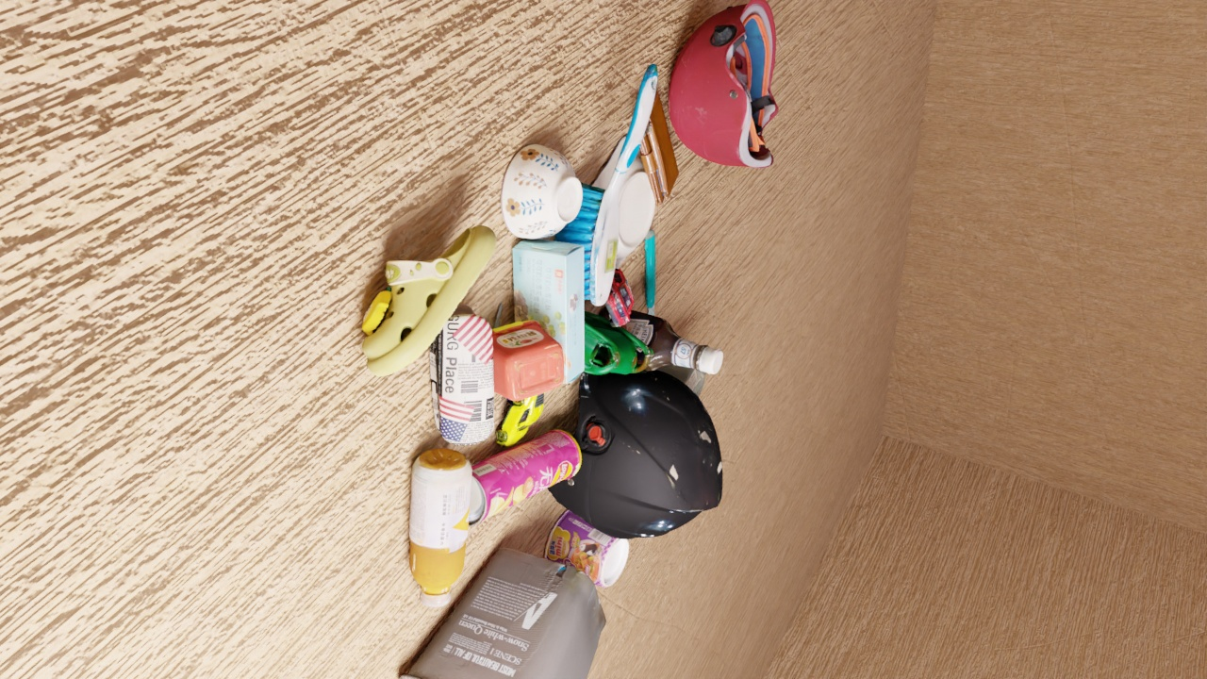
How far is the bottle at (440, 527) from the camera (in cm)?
100.7
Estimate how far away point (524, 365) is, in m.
0.977
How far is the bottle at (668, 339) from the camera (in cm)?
123.9
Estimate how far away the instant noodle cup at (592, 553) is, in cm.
134.4
